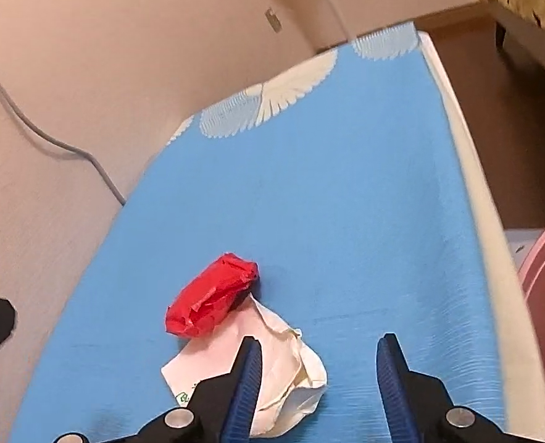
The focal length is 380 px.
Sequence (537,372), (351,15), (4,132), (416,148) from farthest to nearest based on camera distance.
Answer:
1. (351,15)
2. (4,132)
3. (416,148)
4. (537,372)

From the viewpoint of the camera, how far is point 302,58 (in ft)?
4.593

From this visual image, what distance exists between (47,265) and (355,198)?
391 millimetres

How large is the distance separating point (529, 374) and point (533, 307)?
112 mm

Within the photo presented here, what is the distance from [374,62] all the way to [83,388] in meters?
0.502

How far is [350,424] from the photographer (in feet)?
0.531

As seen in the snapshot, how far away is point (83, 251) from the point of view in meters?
0.481

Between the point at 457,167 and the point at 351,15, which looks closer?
the point at 457,167

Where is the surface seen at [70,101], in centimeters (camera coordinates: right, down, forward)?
(-31.2, -18.6, 50.1)

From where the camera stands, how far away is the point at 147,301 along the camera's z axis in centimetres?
34.3

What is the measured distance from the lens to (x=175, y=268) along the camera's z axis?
0.356 meters

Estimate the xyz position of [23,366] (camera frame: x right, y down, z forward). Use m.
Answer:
(-0.307, 0.163, 0.361)

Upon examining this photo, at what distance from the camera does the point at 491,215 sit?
7.75 inches

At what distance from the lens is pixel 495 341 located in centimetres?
14.4

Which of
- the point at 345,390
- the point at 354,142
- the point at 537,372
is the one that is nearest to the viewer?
the point at 537,372

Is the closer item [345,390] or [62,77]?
[345,390]

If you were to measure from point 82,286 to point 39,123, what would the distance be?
0.769 feet

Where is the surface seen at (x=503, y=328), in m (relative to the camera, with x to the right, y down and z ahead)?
(0.107, 0.048, 0.147)

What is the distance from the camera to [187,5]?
32.22 inches

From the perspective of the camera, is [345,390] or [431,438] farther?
[345,390]

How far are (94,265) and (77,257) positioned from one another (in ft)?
0.100

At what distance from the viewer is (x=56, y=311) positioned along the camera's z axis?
0.424 meters

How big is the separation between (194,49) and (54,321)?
0.663m
